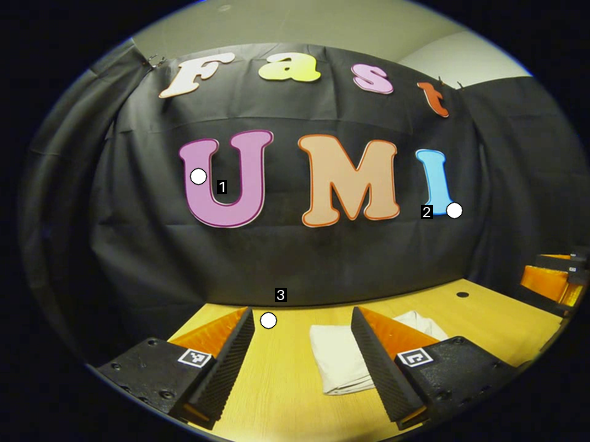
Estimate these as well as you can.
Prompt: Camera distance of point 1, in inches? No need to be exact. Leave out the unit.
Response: 20

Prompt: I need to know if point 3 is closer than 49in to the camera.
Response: Yes.

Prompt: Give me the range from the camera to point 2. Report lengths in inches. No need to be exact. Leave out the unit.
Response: 23

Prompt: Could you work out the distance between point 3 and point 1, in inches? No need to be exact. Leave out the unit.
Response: 21

